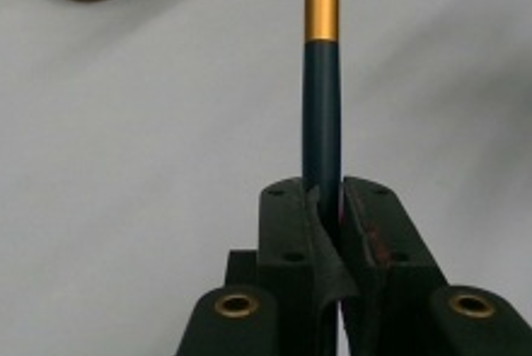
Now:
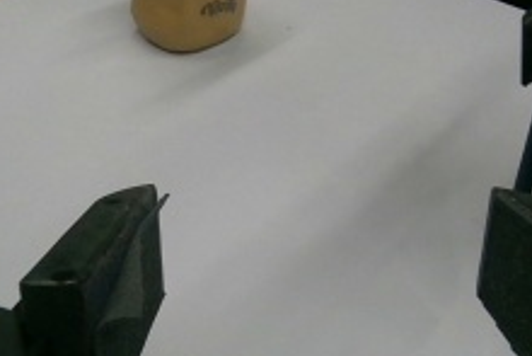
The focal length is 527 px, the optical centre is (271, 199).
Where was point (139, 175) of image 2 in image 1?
[34, 157]
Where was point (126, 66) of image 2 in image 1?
[23, 20]
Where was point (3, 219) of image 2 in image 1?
out of view
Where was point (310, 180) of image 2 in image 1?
[246, 147]
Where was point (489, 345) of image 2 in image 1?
hidden
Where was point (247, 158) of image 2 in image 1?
[170, 126]
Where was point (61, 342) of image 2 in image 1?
on the gripper
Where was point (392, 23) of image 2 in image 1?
out of view
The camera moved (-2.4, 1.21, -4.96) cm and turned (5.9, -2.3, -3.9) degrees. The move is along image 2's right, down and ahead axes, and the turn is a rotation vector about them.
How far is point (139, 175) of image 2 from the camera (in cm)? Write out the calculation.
Same point in image 1: (34, 157)
Lens distortion: small
Without the rotation = (34, 157) rotated by (-5.9, 2.3, 3.9) degrees = (61, 197)
Parallax in x = 61 - 139 = -78 px
Pixels from centre = 61 - 271 = -210 px
Depth = (focal length * move right - pixels from centre * move ahead) / parallax = (527 * (-2.4) - (-210) * (-4.96)) / (-78) = (-1264.8 - 1041.6) / (-78) = -2306.4 / (-78) = 29.6 cm
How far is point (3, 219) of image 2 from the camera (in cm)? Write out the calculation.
Same point in image 1: out of view, so can't triangulate
Estimated depth ~ 26.6 cm
